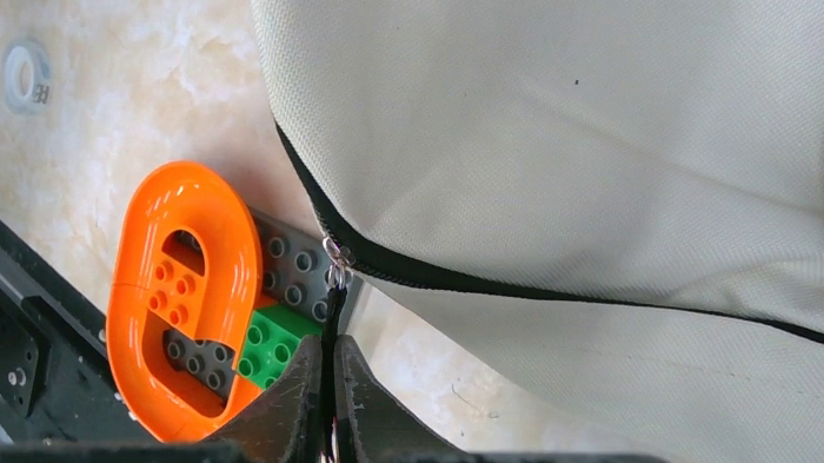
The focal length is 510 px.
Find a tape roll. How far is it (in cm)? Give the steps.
Position in the image: (27, 66)
Opposite edges: (27, 40), (27, 113)
Span in the image = 113 - 40 = 73 px
Real span ≈ 4.8 cm
Depth = focal length × real span / span in the image = 510 × 4.8 / 73 = 33.5 cm
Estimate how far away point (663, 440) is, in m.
0.160
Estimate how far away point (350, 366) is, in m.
0.114
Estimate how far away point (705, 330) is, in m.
0.151
